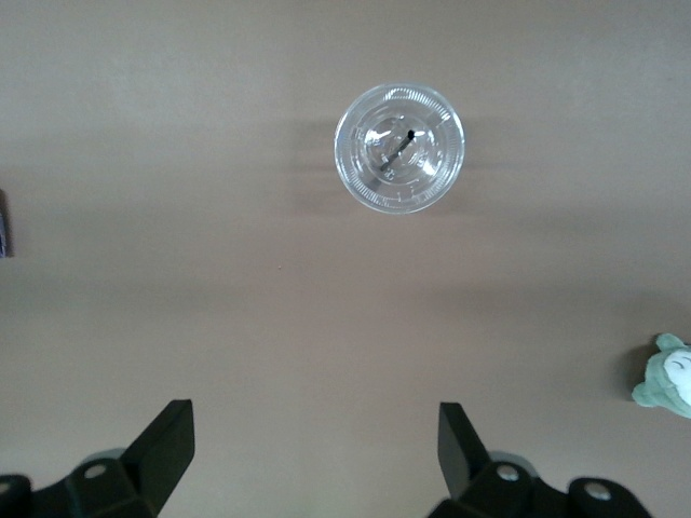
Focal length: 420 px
Q: Measure the straight-line distance from the grey-green plush at pixel (667, 376) to the spot at (580, 391).
A: 97 millimetres.
Q: Please identify which of the spot at (79, 367) and the grey-green plush at pixel (667, 376) is nearest the camera.
A: The grey-green plush at pixel (667, 376).
Q: Compute the depth of the spot at (580, 391) in camera coordinates.
A: 522 millimetres.
Q: How far off is the spot at (78, 461) from whoever took this picture?
A: 605 millimetres.
Q: Q: distance between the spot at (518, 173) and the spot at (86, 23)?
A: 489 millimetres.
Q: Less than 700 millimetres from the camera: is that where the spot at (596, 41) is?
A: Yes.
Q: Guess how far the spot at (518, 173) is from the lens.
A: 453 millimetres.
